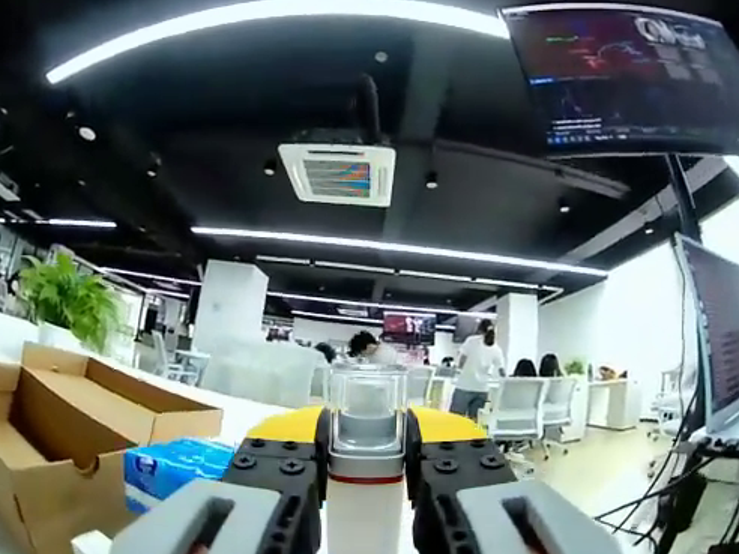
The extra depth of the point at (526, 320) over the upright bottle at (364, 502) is 18ft.
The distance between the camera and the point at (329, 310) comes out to 18ft.
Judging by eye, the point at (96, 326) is 2ft from the camera.
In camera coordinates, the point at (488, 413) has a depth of 8ft.
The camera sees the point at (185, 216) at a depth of 13ft.
